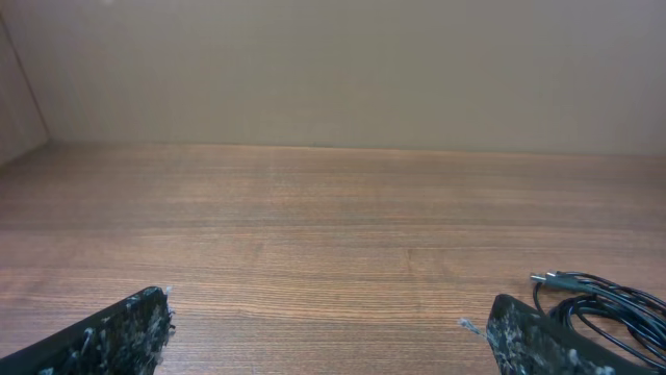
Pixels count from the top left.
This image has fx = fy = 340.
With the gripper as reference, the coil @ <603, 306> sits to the right.
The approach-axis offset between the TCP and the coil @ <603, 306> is 15.3 centimeters.
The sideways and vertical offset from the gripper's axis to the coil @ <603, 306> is 24.3 centimeters to the right and 15.5 centimeters down.
